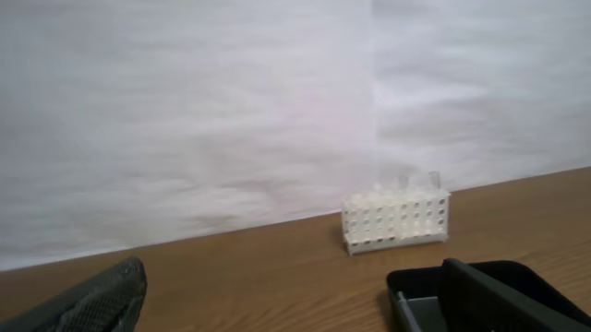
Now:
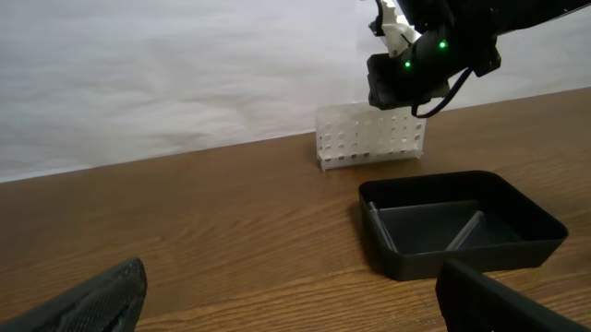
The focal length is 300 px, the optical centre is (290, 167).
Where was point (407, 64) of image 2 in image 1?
moved
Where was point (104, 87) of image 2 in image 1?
[152, 176]
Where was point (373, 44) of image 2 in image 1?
[392, 131]
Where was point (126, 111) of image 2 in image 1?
[169, 196]
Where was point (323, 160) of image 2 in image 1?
[350, 244]
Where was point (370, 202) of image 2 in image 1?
[399, 292]
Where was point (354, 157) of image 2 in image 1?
[380, 241]
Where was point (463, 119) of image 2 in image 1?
[486, 198]
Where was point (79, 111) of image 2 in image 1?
[128, 197]
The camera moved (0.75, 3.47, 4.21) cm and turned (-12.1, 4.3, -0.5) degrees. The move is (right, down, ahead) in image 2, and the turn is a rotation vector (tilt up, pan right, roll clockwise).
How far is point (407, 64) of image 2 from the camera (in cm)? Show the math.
Match in image 1: it moved, so can't triangulate
Depth ≈ 34.5 cm
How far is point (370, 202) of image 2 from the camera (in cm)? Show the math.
Match in image 1: (399, 292)
Lens distortion: small
With the camera's turn undone = (399, 292) rotated by (12.1, -4.3, 0.5) degrees = (368, 222)
Parallax in y = 222 - 202 = 20 px
Pixels from centre = 222 - 167 = 55 px
Depth = (focal length · move down - pixels from centre · move ahead) / parallax = (300 · 3.47 - 55 · 4.21) / 20 = (1041 - 231.55) / 20 = 809.45 / 20 = 40.5 cm
